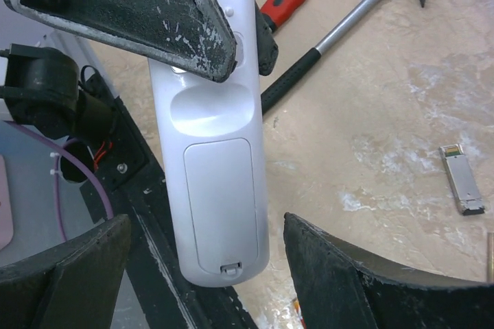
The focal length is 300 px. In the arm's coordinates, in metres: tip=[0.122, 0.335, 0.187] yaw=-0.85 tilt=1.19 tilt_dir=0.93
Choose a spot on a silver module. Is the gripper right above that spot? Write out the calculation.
Silver module: at (463, 184)
Going straight down, the gripper lands at: (205, 221)
Gap right in the picture ≈ 0.145 m
Gap up in the picture ≈ 0.039 m
Picture right, in the arm's axes = (cos(yaw), sin(yaw)) = (cos(-0.85), sin(-0.85)) = (0.660, -0.751)
Picture up, in the arm's axes = (-sin(yaw), cos(yaw)) = (0.751, 0.660)
Move = gap right * picture right + gap up * picture up = 0.145 * (0.660, -0.751) + 0.039 * (0.751, 0.660) = (0.125, -0.083) m
Goal = tip + move = (0.122, 0.335) + (0.125, -0.083) = (0.247, 0.252) m
Distance to move = sqrt(0.125^2 + (-0.083)^2) = 0.150 m
Lined up (within 0.02 m)? 0.150 >= 0.02, so no
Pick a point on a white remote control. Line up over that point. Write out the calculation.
White remote control: at (208, 112)
Going straight down, the gripper lands at: (205, 221)
Gap right in the picture ≈ 0.022 m
Gap up in the picture ≈ 0.035 m
Picture right, in the arm's axes = (cos(yaw), sin(yaw)) = (cos(-0.85), sin(-0.85)) = (0.660, -0.751)
Picture up, in the arm's axes = (-sin(yaw), cos(yaw)) = (0.751, 0.660)
Move = gap right * picture right + gap up * picture up = 0.022 * (0.660, -0.751) + 0.035 * (0.751, 0.660) = (0.041, 0.007) m
Goal = tip + move = (0.122, 0.335) + (0.041, 0.007) = (0.163, 0.342) m
Distance to move = sqrt(0.041^2 + 0.007^2) = 0.042 m
Lined up to begin with (within 0.02 m)? 0.042 >= 0.02, so no
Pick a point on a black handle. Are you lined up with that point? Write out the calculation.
Black handle: at (291, 77)
Going straight down, the gripper lands at: (205, 221)
Gap right in the picture ≈ 0.025 m
Gap up in the picture ≈ 0.168 m
Picture right, in the arm's axes = (cos(yaw), sin(yaw)) = (cos(-0.85), sin(-0.85)) = (0.660, -0.751)
Picture up, in the arm's axes = (-sin(yaw), cos(yaw)) = (0.751, 0.660)
Move = gap right * picture right + gap up * picture up = 0.025 * (0.660, -0.751) + 0.168 * (0.751, 0.660) = (0.143, 0.092) m
Goal = tip + move = (0.122, 0.335) + (0.143, 0.092) = (0.265, 0.427) m
Distance to move = sqrt(0.143^2 + 0.092^2) = 0.170 m
Lined up (within 0.02 m)? 0.170 >= 0.02, so no
